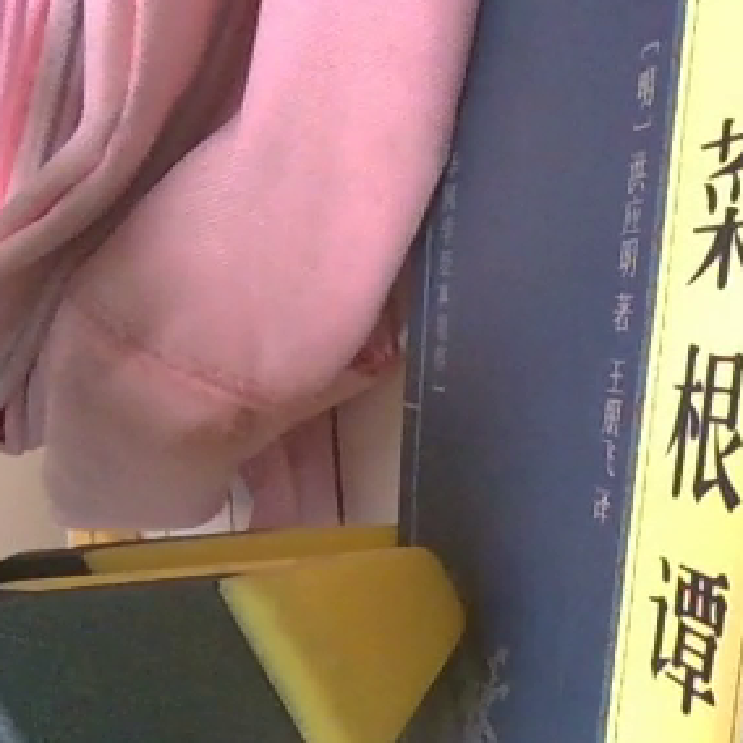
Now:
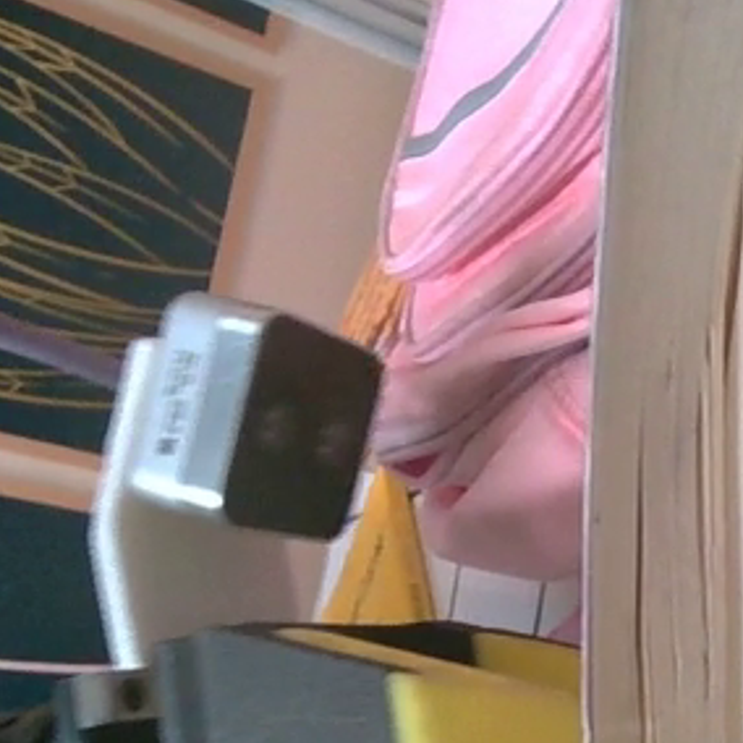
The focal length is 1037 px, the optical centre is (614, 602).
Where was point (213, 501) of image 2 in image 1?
out of view
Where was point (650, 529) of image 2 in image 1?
moved
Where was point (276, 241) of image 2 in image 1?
out of view
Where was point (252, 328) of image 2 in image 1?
out of view
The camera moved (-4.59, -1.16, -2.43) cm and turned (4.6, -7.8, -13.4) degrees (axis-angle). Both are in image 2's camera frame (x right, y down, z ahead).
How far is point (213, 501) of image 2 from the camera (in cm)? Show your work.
Same point in image 1: out of view, so can't triangulate
Estimated depth ≈ 19.3 cm
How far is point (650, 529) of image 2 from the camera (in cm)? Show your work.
Same point in image 1: it moved, so can't triangulate
Estimated depth ≈ 7.0 cm
